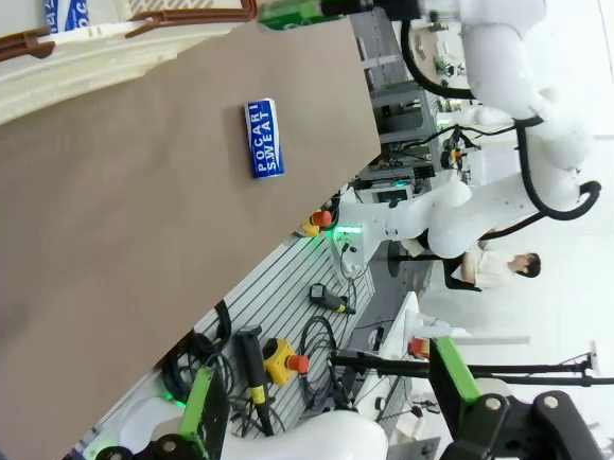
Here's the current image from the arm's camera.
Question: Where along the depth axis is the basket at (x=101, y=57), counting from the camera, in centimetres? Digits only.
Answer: 27.1

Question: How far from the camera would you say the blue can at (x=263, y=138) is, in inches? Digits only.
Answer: 24.9

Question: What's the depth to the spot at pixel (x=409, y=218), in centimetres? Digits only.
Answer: 104.9

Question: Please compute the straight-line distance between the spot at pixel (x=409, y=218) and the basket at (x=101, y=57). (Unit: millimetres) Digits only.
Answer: 912

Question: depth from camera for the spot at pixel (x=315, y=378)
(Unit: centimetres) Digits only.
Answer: 102.7

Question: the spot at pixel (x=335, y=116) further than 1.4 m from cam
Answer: no

